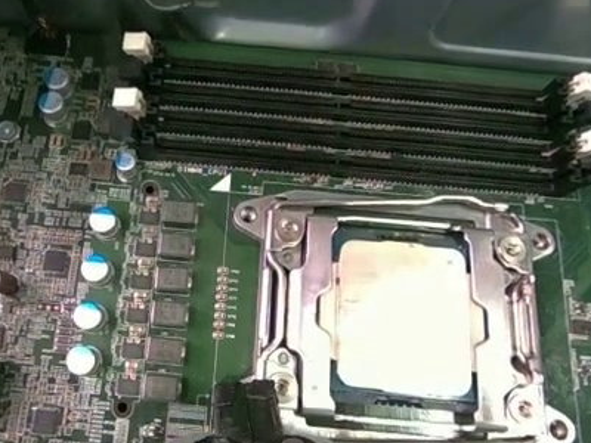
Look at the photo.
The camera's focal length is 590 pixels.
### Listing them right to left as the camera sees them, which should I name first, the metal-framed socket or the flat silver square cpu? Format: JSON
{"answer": "the flat silver square cpu"}

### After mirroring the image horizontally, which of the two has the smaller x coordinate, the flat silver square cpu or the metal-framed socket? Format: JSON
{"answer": "the flat silver square cpu"}

